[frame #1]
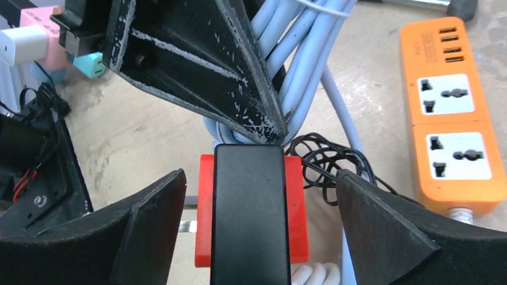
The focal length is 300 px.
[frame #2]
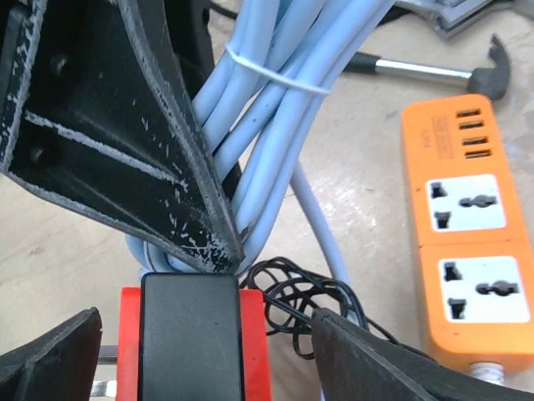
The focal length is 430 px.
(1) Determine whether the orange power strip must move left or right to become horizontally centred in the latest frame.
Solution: Left.
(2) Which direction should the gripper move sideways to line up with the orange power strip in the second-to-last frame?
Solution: Right.
